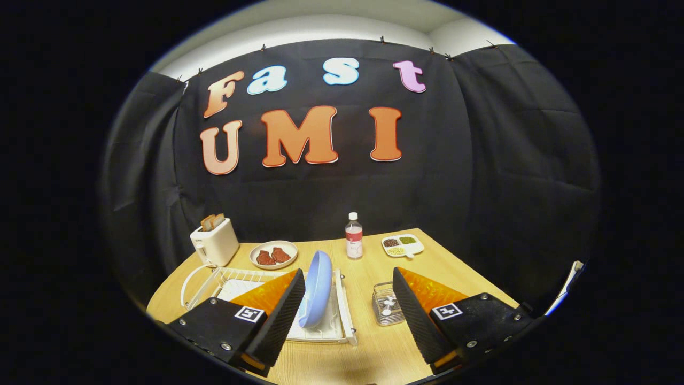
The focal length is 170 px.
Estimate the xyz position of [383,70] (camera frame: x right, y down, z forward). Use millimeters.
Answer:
(194, -777, 652)

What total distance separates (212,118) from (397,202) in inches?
43.49

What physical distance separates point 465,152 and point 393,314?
3.103ft

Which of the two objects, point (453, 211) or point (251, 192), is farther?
point (453, 211)

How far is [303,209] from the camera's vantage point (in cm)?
79.6

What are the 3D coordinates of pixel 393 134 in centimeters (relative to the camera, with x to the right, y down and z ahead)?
(21.6, -35.0, 74.7)

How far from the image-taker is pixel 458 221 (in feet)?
2.862

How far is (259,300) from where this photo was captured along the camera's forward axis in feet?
0.263

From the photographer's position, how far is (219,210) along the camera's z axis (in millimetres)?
755

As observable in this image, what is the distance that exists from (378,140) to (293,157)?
0.396 m

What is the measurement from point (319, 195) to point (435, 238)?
0.707 metres

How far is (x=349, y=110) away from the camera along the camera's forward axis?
70.0 centimetres

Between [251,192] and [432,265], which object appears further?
[251,192]

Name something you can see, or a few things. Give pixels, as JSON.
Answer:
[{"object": "white wire dish rack", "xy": [342, 315]}]

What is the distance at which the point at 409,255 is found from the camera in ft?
1.838

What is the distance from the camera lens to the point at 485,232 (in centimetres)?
70.2

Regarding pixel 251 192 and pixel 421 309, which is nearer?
pixel 421 309

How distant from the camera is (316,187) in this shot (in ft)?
2.547
